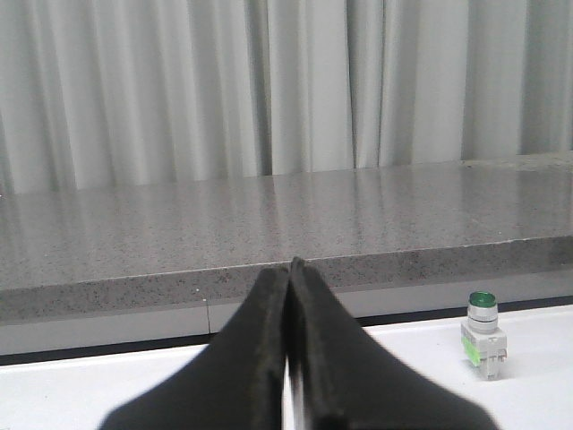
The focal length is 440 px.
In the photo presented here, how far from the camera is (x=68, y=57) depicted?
3.380 feet

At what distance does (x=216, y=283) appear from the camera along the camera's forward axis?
0.53 meters

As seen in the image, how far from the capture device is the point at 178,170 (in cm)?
113.1

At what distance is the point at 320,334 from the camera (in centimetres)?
8.3

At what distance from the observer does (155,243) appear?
0.64 metres

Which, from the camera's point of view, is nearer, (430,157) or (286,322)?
(286,322)

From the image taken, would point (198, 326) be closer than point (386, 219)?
Yes

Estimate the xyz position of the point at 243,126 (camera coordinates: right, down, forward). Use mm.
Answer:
(-109, -172, 1105)

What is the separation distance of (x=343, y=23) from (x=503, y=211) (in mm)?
625

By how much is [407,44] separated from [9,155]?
1.00 meters

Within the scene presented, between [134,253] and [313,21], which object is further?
[313,21]

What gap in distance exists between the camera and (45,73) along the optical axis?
106.1 centimetres

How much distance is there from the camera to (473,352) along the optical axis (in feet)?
1.43

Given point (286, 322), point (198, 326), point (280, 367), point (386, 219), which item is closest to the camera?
point (280, 367)

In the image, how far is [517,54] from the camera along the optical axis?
1106mm

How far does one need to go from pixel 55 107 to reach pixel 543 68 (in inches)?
47.96

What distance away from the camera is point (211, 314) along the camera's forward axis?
0.55m

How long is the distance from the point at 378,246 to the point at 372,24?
0.69 metres

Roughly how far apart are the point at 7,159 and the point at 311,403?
4.024ft

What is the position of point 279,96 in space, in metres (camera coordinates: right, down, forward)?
(-0.019, -0.245, 1.088)

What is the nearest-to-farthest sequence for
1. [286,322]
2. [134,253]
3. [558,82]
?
[286,322] < [134,253] < [558,82]

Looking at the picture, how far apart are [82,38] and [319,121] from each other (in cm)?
59.6

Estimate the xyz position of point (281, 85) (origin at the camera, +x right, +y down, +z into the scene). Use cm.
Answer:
(-1.4, -27.0, 108.5)
